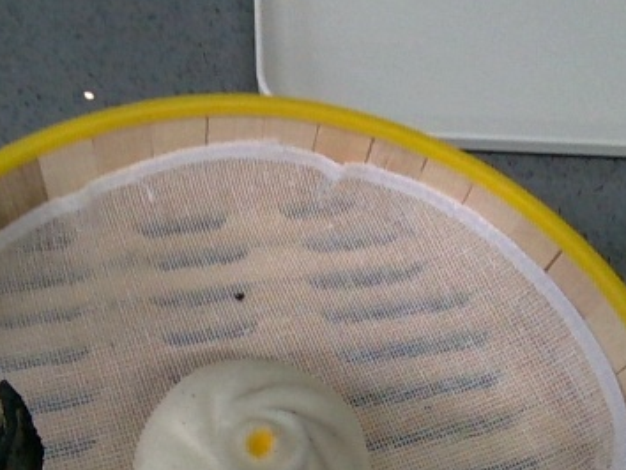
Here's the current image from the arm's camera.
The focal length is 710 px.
(1) Someone sharing the camera's viewpoint is told to glance toward the yellow-rimmed wooden steamer basket at (138, 244). With 12 o'clock straight ahead, should they glance nearer 9 o'clock or 3 o'clock?
Solution: 9 o'clock
(2) In a horizontally flipped print of this photo, which half, left or right, should you tell a friend to check for the part of the yellow-rimmed wooden steamer basket at (138, 244)?
Solution: right
